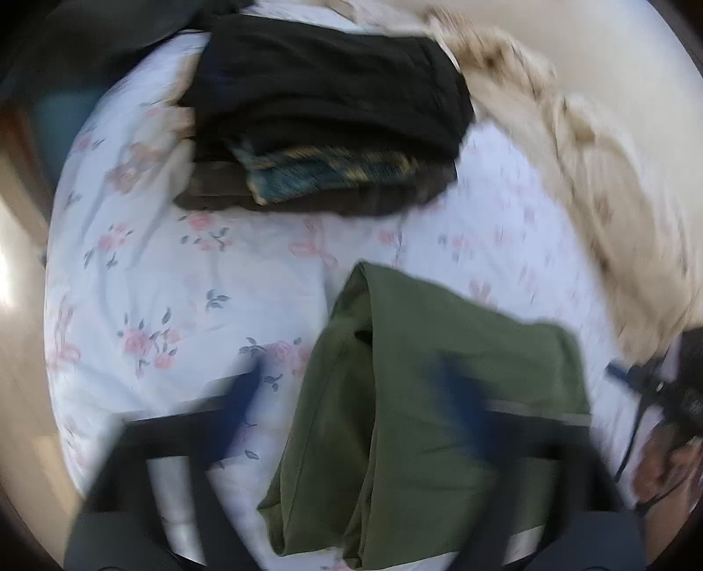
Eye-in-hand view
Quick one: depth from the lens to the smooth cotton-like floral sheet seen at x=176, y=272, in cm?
18.5 cm
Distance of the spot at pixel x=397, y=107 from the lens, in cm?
18.2 cm
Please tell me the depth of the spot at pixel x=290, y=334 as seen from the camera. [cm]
20.6 cm
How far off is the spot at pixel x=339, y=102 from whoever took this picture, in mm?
167 mm
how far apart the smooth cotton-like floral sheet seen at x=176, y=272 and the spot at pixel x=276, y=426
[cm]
14.5 cm
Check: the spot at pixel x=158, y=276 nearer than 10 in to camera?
Yes
